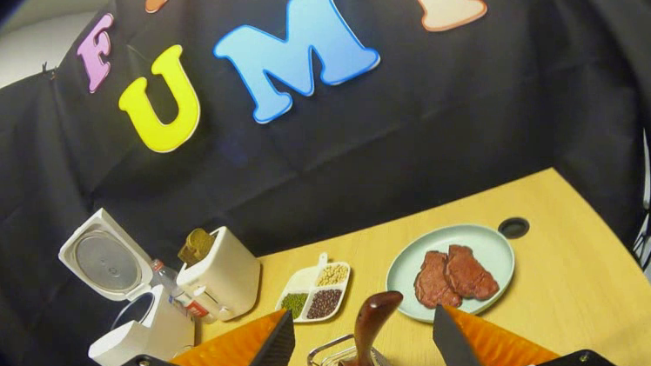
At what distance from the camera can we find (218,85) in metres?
0.670

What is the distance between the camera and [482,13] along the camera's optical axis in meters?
0.423

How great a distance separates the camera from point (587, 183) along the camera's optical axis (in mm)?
427

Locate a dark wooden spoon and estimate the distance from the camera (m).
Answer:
(367, 338), 0.203 m

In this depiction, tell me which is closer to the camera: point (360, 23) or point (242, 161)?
point (360, 23)

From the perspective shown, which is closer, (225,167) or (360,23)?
(360,23)

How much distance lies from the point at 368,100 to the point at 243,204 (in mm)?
480

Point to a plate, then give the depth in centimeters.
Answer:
[493,248], 36.8 centimeters

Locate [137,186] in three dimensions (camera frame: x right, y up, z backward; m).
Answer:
(-0.688, -0.003, -0.849)

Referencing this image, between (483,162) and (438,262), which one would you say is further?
(483,162)

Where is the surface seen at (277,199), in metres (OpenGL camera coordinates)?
(-0.133, -0.050, -0.760)

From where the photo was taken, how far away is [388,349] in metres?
0.317

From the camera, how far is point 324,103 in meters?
0.621

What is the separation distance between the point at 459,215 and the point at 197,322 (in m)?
0.713

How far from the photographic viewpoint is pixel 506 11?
15.83 inches

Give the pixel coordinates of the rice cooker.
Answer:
[137, 329]

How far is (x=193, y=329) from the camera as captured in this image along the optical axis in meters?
0.534

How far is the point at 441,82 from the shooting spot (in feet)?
1.720

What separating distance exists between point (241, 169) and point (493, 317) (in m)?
0.696

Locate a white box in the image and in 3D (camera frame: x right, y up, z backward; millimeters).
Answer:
(224, 279), at (-220, -226, -534)

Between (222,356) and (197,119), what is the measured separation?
758mm
